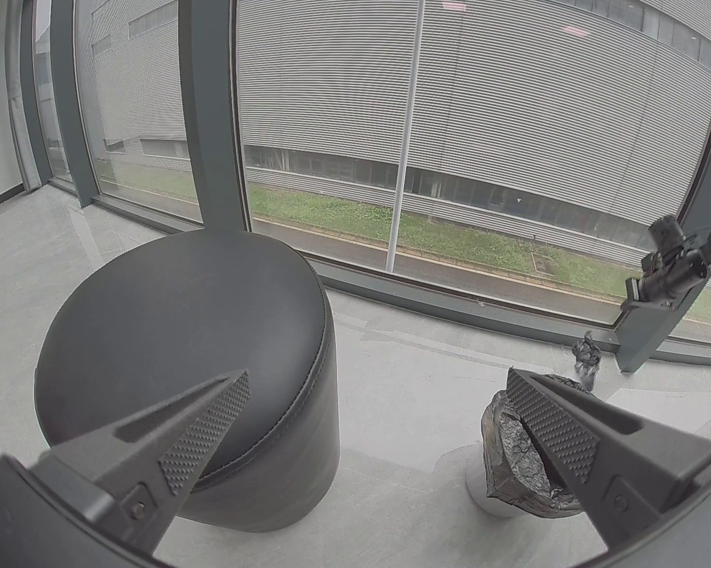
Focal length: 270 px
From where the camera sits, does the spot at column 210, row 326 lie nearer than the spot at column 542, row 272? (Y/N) Y.
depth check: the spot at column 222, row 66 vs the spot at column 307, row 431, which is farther The spot at column 222, row 66.
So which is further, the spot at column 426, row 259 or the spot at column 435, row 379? The spot at column 426, row 259.
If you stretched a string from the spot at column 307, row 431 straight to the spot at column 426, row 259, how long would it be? 0.535 m.
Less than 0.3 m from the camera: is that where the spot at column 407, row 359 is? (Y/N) N.
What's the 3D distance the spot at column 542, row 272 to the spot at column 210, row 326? 0.656 m.
